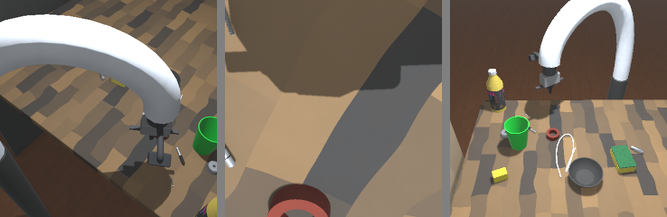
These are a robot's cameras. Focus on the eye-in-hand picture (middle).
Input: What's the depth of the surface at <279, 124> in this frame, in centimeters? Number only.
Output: 25.9
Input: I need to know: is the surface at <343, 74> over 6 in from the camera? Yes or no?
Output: Yes.
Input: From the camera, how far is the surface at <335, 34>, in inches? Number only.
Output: 8.9
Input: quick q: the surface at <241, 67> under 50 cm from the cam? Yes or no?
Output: Yes.
